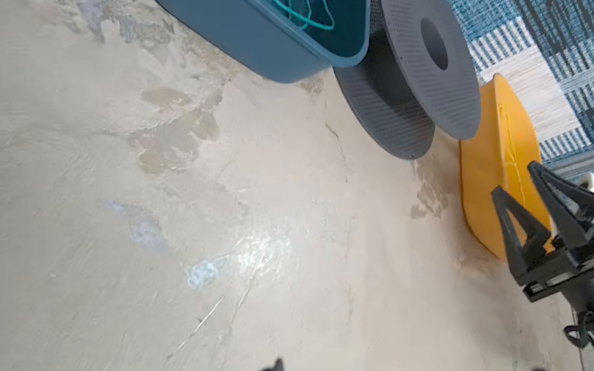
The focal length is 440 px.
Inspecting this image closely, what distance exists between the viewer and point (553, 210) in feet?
1.139

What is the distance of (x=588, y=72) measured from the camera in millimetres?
702

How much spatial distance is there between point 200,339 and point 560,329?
655mm

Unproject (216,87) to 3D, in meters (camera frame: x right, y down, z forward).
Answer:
(-0.049, -0.061, 0.307)

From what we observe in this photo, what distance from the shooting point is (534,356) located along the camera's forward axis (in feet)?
1.856

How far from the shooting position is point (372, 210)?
393mm

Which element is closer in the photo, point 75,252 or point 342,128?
point 75,252

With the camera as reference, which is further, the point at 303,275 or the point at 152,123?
the point at 303,275

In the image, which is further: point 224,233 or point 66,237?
point 224,233

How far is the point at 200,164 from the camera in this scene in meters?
0.285

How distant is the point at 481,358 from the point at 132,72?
418mm

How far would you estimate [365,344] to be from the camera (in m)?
0.343

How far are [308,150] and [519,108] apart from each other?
44.7 cm

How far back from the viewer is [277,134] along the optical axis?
0.336m

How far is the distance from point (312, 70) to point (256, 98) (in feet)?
0.149

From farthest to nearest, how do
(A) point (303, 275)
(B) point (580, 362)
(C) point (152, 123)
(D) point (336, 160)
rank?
(B) point (580, 362) > (D) point (336, 160) > (A) point (303, 275) > (C) point (152, 123)

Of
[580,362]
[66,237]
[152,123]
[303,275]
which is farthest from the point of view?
[580,362]

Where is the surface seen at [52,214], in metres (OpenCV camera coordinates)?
(-0.102, 0.010, 0.228)

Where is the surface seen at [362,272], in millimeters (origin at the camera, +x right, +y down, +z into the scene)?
(55, 65, 363)

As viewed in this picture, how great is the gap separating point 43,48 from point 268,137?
13.4 centimetres

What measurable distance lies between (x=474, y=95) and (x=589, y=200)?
0.172 metres

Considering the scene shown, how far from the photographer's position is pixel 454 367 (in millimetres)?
422

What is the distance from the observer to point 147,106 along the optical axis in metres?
0.271
